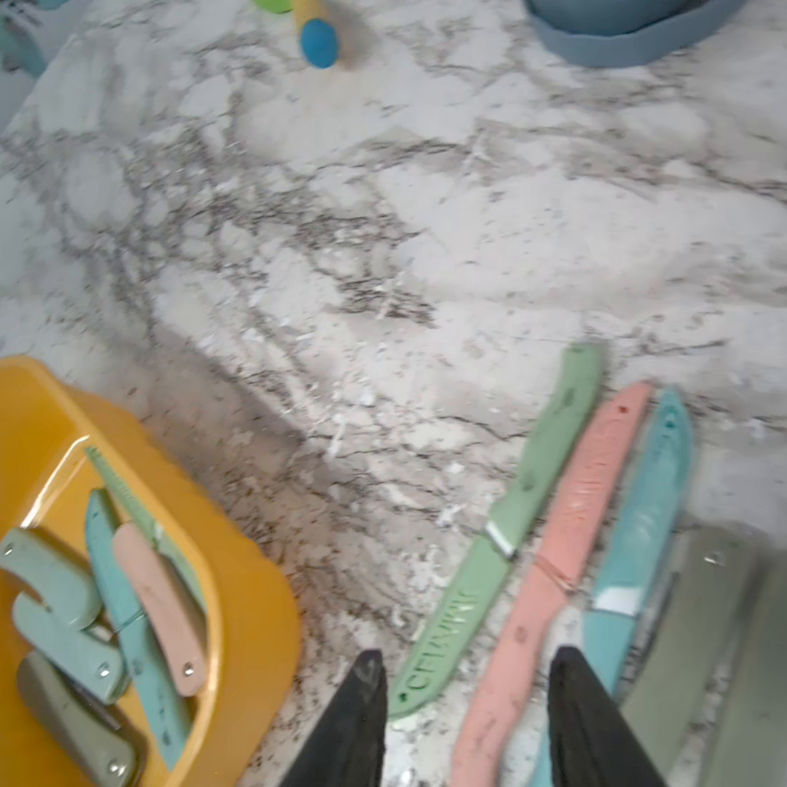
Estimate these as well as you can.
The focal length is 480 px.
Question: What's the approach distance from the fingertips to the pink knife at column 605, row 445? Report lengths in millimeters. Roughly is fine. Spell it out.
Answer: One hundred thirteen millimetres.

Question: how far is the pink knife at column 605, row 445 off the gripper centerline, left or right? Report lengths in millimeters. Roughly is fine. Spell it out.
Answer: Sixty-two millimetres right.

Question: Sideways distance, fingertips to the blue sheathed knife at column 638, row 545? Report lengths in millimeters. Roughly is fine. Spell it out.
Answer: Seventy-one millimetres right.

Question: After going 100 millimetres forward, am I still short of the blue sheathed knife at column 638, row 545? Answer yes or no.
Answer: No.

